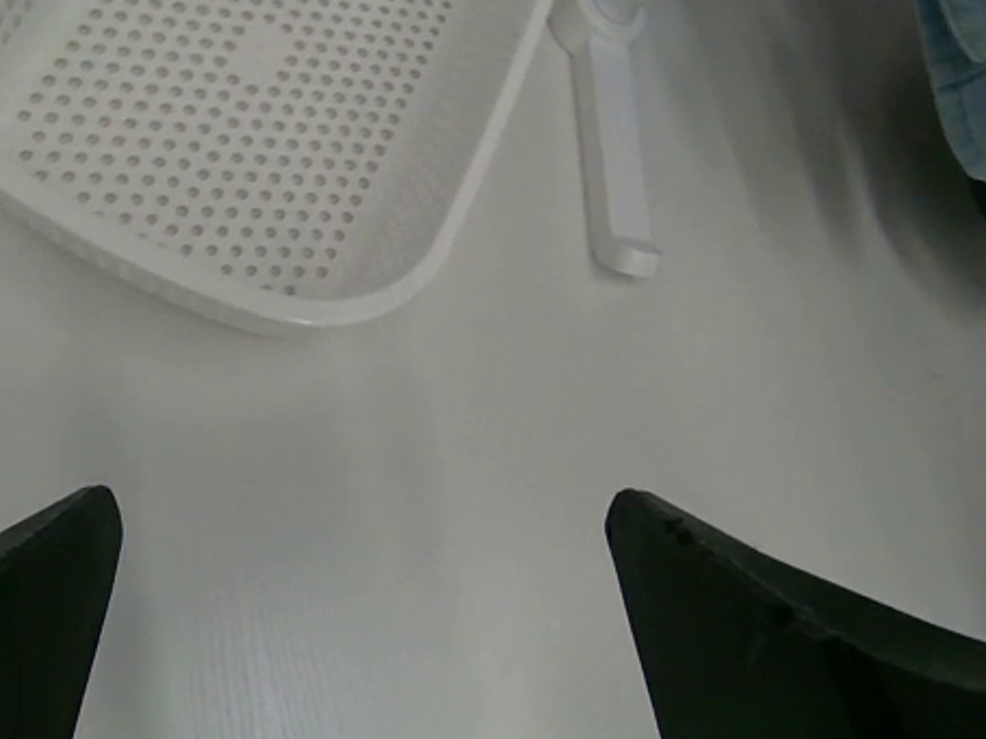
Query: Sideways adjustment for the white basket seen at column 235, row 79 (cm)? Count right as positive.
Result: -7.5
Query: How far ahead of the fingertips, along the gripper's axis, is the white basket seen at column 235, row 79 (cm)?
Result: 32.4
